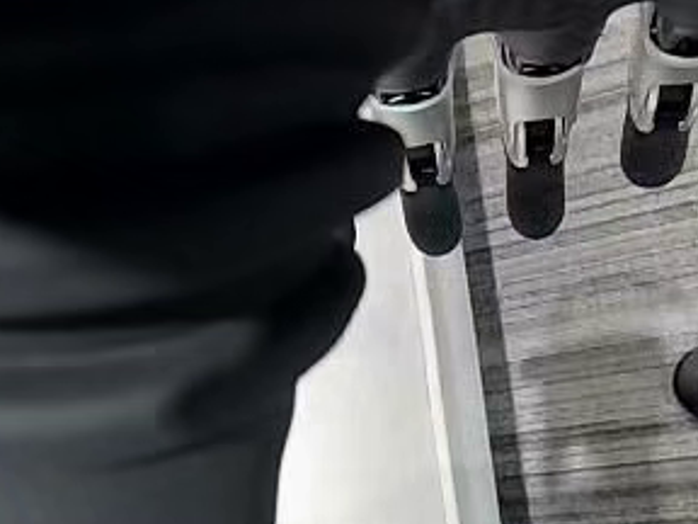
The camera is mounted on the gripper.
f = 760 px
Q: What's the camera depth reading for the spot at pixel column 330, row 69?
A: 6.1 centimetres.
Q: What's the camera depth reading for the spot at pixel column 236, row 348?
A: 6.3 centimetres.
Q: What's the camera depth reading for the spot at pixel column 641, row 340?
A: 60.6 centimetres.
